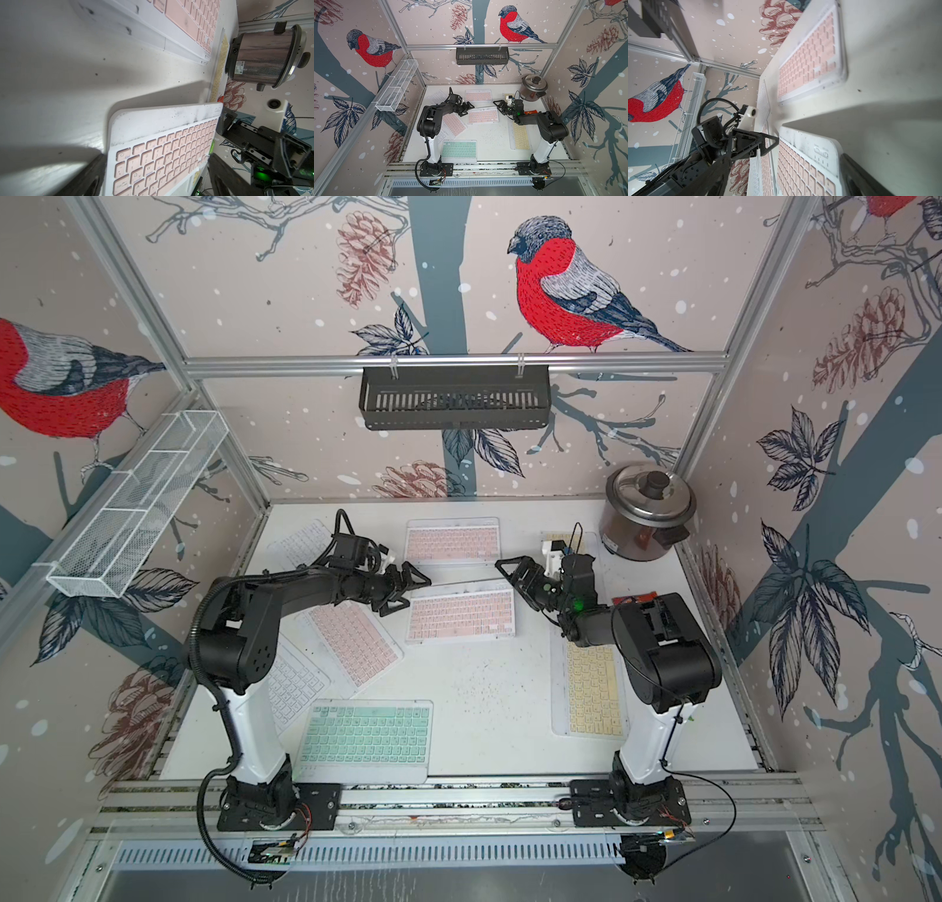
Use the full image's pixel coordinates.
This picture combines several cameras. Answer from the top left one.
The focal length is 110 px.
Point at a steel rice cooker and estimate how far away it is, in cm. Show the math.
Pixel: (265, 56)
Edge pixels: (258, 32), (277, 87)
Apparent size = √((277 − 258)² + (87 − 32)²) = 58 px
Actual size ≈ 19.8 cm
Distance from the camera = focal length × actual size ÷ apparent size = 110 × 19.8 ÷ 58 = 37.6 cm
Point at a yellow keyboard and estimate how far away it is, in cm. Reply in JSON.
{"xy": [220, 57], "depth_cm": 35.0}
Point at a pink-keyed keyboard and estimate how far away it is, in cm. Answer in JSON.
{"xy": [163, 152], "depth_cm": 13.5}
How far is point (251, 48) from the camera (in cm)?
39.8
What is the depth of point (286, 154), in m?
0.164
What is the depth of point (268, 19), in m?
0.519
